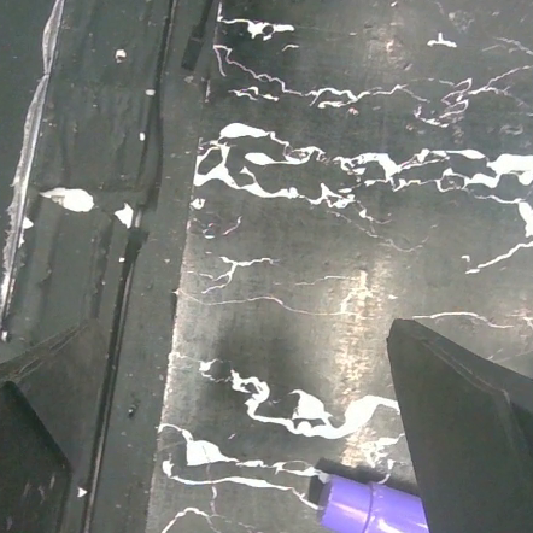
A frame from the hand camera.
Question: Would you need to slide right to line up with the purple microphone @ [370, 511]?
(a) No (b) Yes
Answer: b

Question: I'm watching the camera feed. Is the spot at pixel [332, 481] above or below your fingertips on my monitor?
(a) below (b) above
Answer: a

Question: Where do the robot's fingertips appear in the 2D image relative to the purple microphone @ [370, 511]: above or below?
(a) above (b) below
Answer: a

